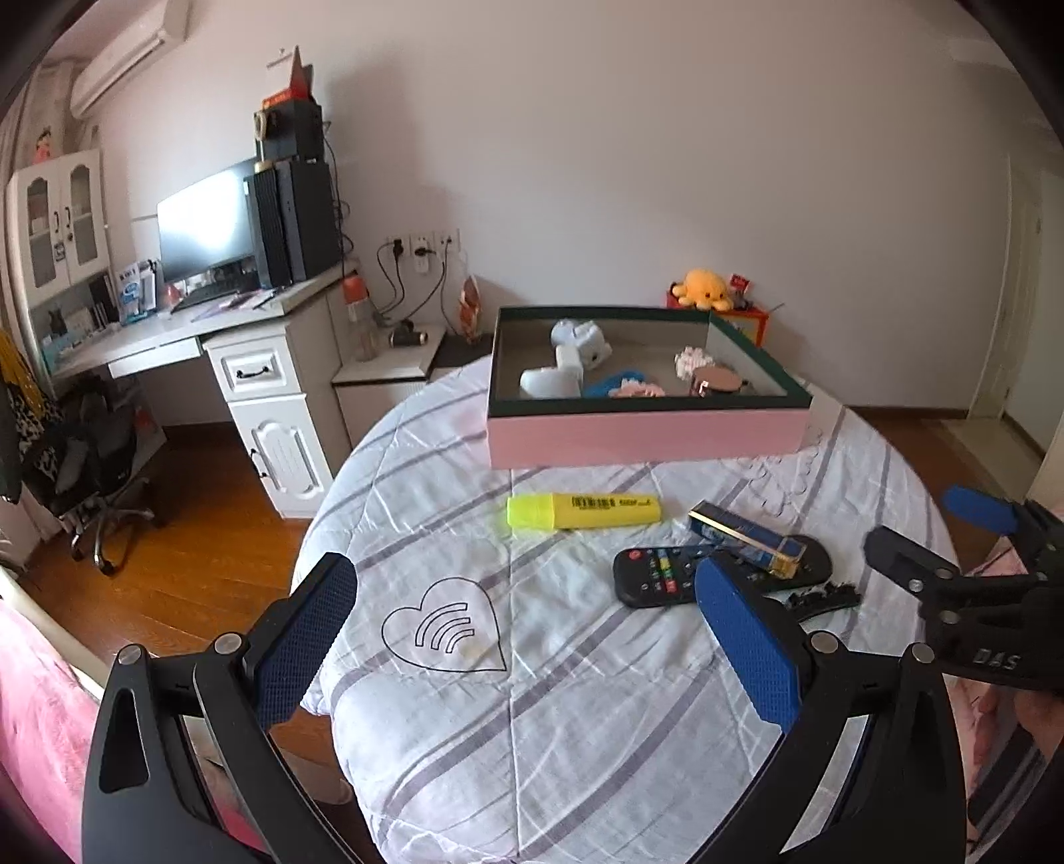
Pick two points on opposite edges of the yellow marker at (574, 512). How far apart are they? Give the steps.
Physical size ≈ 10.3 cm
Opposite edges: (506, 512), (662, 512)
Size in the image = 662 − 506 = 156 px
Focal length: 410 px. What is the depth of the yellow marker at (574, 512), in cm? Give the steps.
Distance from the camera = focal length × physical size ÷ size in the image = 410 × 10.3 ÷ 156 = 27.1 cm
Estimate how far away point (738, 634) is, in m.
0.077
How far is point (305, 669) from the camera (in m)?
0.073
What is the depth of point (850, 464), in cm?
29.3
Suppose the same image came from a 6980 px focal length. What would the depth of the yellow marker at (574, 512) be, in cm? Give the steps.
Distance from the camera = focal length × physical size ÷ size in the image = 6980 × 10.3 ÷ 156 = 460.9 cm
